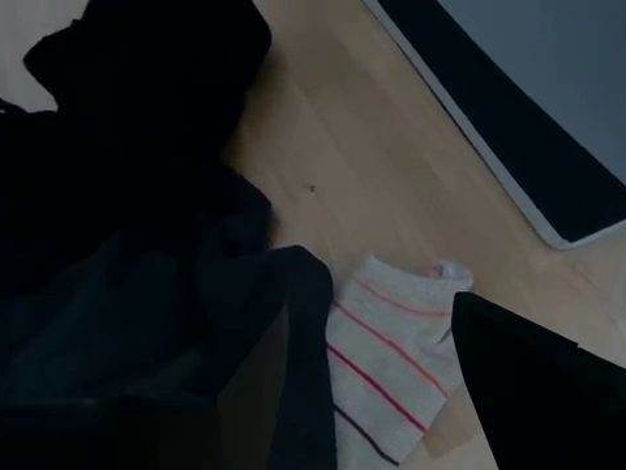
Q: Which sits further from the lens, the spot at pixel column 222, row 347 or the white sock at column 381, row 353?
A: white sock at column 381, row 353
